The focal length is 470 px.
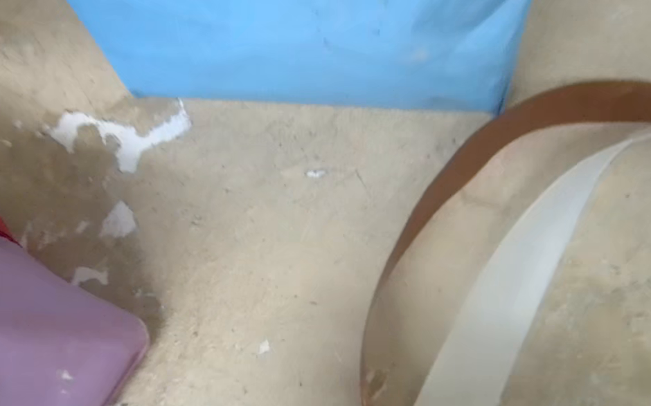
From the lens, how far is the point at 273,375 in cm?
14.6

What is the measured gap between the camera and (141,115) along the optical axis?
189 millimetres

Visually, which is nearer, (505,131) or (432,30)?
(432,30)

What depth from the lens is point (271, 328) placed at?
0.152 meters

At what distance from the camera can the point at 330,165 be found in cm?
17.0

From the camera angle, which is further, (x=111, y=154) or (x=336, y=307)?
(x=111, y=154)

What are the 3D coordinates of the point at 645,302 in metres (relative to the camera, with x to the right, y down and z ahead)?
(0.090, 0.028, 0.141)

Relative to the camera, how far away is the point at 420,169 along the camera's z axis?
0.540 ft

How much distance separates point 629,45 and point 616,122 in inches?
1.02

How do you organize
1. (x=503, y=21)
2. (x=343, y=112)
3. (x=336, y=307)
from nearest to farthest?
(x=503, y=21), (x=336, y=307), (x=343, y=112)

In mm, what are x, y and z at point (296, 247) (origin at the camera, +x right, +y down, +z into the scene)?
(-11, 15, 161)

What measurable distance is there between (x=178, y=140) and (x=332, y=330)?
3.64 inches

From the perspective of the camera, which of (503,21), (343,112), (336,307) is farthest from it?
(343,112)

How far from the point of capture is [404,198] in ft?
0.531

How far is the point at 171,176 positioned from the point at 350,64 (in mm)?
78

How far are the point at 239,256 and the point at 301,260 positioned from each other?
0.073ft

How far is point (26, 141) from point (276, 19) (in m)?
0.131

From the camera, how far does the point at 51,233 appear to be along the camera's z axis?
177 mm

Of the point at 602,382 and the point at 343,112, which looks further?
the point at 343,112

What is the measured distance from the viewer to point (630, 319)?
140 mm

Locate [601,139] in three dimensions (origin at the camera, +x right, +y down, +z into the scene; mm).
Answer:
(84, -17, 160)

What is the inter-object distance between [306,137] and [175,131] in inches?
2.09

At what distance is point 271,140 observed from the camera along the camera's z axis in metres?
0.177
